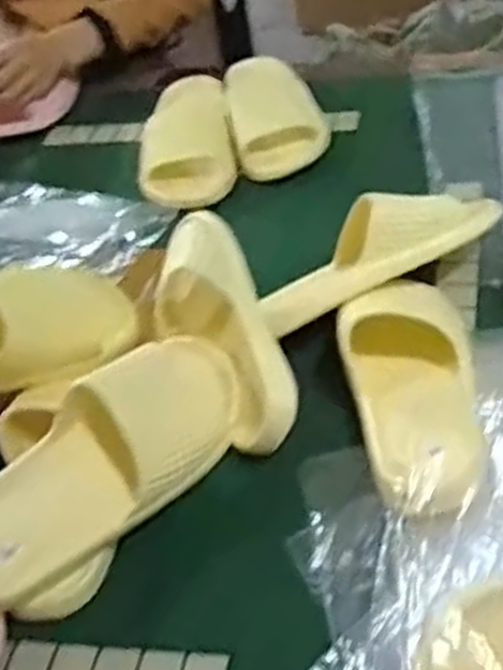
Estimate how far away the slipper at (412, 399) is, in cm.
66.3
